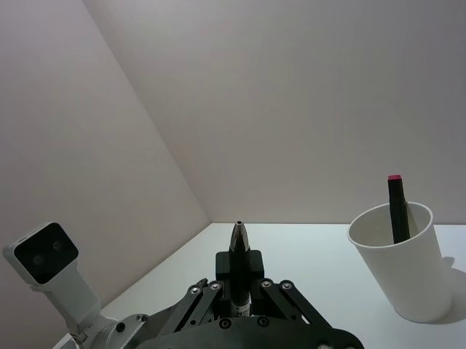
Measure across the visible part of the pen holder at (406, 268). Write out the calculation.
Physical size: about 13.1 cm
Opposite edges: (384, 204), (413, 320)
Apparent size = sqrt((413 - 384)^2 + (320 - 204)^2) = 120 px
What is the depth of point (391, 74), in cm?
37.8
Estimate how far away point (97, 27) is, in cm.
80.1
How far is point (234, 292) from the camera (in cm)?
15.5
